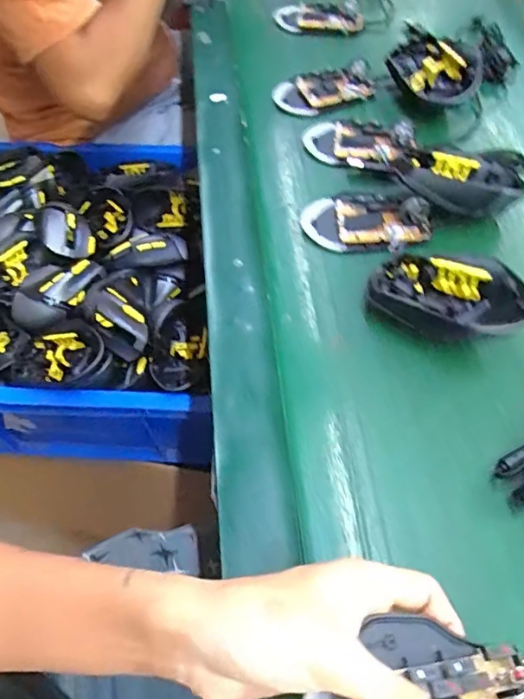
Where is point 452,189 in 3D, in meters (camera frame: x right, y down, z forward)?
(0.159, -0.134, 0.425)

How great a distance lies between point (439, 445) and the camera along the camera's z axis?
13.88 inches

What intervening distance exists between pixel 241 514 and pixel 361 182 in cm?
33.1

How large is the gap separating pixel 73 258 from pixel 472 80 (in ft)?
1.608

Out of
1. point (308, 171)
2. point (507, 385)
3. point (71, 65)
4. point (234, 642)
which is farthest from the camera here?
point (71, 65)

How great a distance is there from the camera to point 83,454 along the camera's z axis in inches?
27.74

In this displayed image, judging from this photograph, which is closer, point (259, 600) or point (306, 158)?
point (259, 600)

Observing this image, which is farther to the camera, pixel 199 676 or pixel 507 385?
pixel 507 385

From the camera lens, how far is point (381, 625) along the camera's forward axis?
24.6 centimetres

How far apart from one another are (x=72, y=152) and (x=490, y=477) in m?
0.745

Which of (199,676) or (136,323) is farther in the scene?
(136,323)

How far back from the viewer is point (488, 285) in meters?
0.386

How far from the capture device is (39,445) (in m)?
0.700

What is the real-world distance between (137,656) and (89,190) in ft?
2.097

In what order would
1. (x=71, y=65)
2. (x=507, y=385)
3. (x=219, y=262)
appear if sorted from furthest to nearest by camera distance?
1. (x=71, y=65)
2. (x=219, y=262)
3. (x=507, y=385)

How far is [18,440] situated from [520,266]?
63.5cm

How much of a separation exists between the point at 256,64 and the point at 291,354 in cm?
42.2

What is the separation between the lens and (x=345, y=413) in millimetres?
369

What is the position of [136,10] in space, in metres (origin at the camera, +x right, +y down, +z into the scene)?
(-0.145, -0.391, 0.589)

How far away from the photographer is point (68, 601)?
24.5 centimetres

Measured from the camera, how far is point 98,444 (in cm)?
69.4

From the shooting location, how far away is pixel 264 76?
23.77 inches

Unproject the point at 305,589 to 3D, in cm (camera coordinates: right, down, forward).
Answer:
(2.0, 10.9, 23.1)
